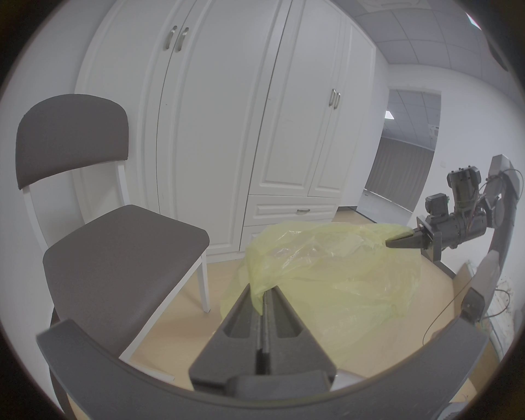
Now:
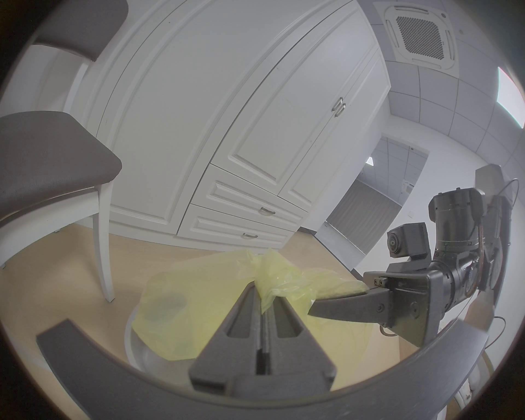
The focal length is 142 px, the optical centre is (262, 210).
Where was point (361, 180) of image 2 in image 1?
[388, 136]
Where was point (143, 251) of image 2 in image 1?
[219, 270]
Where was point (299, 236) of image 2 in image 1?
[340, 216]
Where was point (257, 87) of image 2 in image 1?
[260, 123]
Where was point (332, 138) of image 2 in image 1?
[339, 128]
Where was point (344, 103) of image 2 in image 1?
[338, 92]
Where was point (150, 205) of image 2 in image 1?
[215, 237]
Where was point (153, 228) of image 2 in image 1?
[221, 252]
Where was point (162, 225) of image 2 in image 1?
[227, 248]
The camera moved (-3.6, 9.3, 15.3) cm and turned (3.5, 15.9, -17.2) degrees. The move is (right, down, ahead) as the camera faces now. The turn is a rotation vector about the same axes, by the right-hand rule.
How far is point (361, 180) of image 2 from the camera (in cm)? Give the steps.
Match in image 1: (388, 136)
Lens distortion: too large to triangulate
Depth by eye ≈ 589.3 cm
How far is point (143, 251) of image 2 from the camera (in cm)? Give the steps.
Match in image 1: (219, 270)
Lens distortion: too large to triangulate
Depth by eye ≈ 47.9 cm
